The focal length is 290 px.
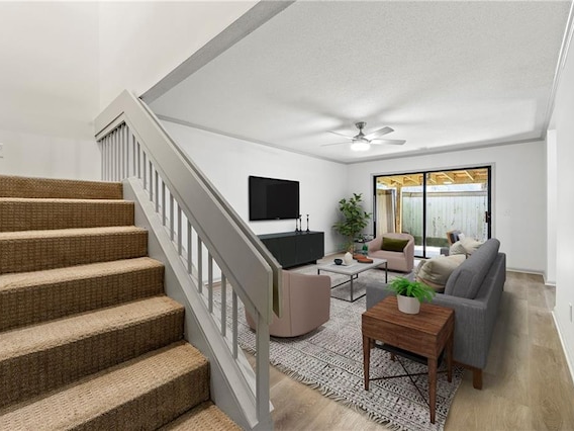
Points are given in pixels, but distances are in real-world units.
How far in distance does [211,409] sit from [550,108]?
478 cm

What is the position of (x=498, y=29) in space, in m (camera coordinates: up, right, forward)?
(1.34, 1.53, 2.07)

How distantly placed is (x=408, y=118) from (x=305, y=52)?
2223mm

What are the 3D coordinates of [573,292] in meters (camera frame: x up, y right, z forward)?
(-0.55, 2.04, 2.04)

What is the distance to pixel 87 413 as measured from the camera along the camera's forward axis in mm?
980

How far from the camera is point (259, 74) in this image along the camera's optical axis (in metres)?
2.77

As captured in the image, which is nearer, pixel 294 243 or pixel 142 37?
pixel 142 37

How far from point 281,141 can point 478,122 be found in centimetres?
312

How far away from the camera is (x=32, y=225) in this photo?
1685 millimetres

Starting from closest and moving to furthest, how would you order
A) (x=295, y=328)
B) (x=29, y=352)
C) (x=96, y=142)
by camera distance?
(x=29, y=352)
(x=295, y=328)
(x=96, y=142)

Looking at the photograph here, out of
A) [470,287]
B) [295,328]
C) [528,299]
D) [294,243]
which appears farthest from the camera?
[294,243]

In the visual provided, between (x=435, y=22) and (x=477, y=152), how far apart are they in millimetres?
4644

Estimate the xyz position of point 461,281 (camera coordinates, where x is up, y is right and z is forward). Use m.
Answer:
(-0.48, 1.27, 2.09)

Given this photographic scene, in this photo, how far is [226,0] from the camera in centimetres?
160

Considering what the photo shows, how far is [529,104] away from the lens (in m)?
3.47

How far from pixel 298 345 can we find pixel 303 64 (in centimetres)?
250

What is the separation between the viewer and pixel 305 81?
2.90m

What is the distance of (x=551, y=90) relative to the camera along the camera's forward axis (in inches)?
120

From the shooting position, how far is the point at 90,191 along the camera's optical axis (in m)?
2.12

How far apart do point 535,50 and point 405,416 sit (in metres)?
2.89

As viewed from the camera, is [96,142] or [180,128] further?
[180,128]

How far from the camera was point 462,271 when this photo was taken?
2.12 m
